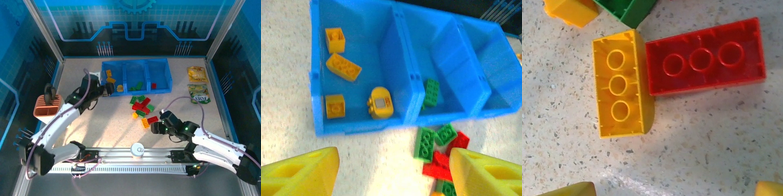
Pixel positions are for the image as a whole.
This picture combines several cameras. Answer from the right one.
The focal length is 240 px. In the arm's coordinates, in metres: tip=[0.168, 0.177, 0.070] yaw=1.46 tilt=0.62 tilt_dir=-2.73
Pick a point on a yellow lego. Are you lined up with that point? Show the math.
Yellow lego: pixel (621, 84)
Going straight down, the gripper lands at: (707, 166)
Gap right in the image ≈ -0.049 m
Gap up in the image ≈ 0.052 m
Image right, in the arm's axes = (cos(yaw), sin(yaw)) = (cos(1.46), sin(1.46)) = (0.111, 0.994)
Image up, in the arm's axes = (-sin(yaw), cos(yaw)) = (-0.994, 0.111)
Move = gap right × image right + gap up × image up = -0.049 × (0.111, 0.994) + 0.052 × (-0.994, 0.111) = (-0.057, -0.043) m
Goal = tip + move = (0.168, 0.177) + (-0.057, -0.043) = (0.111, 0.134) m
Length of the move = √((-0.057)² + (-0.043)²) = 0.071 m
Lined up (within 0.02 m)? 0.071 ≥ 0.02, so no
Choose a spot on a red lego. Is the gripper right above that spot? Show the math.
Red lego: pixel (705, 59)
Going straight down, the gripper lands at: (707, 166)
Gap right in the image ≈ 0.004 m
Gap up in the image ≈ 0.063 m
Image right, in the arm's axes = (cos(yaw), sin(yaw)) = (cos(1.46), sin(1.46)) = (0.111, 0.994)
Image up, in the arm's axes = (-sin(yaw), cos(yaw)) = (-0.994, 0.111)
Move = gap right × image right + gap up × image up = 0.004 × (0.111, 0.994) + 0.063 × (-0.994, 0.111) = (-0.062, 0.011) m
Goal = tip + move = (0.168, 0.177) + (-0.062, 0.011) = (0.106, 0.188) m
Length of the move = √((-0.062)² + 0.011²) = 0.063 m
Lined up (within 0.02 m)? 0.063 ≥ 0.02, so no
